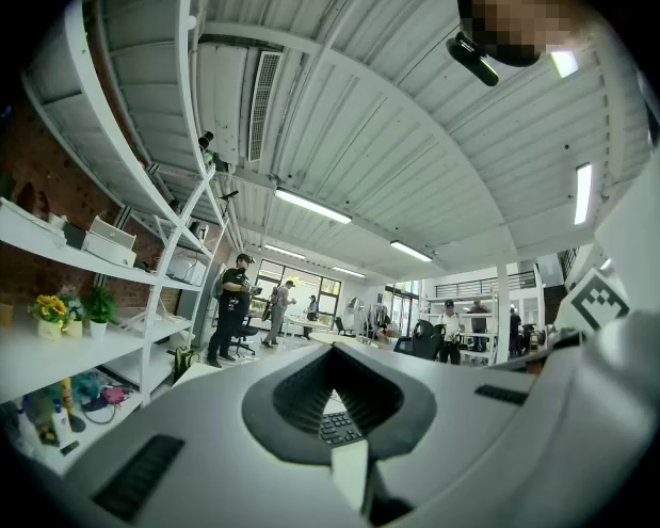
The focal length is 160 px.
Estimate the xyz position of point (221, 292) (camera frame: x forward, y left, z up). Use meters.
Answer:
(2.028, 1.543, -0.407)

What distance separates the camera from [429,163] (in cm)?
158.8

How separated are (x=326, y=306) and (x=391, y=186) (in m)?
4.031

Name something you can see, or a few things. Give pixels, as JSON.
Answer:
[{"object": "keyboard", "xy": [338, 425]}]

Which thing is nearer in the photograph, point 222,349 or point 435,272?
point 222,349

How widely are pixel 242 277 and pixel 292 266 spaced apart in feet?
10.465

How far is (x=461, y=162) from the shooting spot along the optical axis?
1233 mm

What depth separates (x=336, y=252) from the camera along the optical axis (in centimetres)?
473.7

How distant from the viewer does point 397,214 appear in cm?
264.9

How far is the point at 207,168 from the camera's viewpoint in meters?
1.020

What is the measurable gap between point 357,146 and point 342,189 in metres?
0.766

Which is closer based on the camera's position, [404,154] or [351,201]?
[404,154]

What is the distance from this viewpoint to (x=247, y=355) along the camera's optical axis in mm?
2469

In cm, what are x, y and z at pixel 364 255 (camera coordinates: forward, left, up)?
(456.7, -98.1, 24.6)

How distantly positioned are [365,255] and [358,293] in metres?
1.388

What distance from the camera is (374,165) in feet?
6.041

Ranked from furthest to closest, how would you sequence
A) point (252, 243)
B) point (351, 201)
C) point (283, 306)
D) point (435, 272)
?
1. point (252, 243)
2. point (435, 272)
3. point (283, 306)
4. point (351, 201)

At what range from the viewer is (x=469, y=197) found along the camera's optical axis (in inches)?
71.95
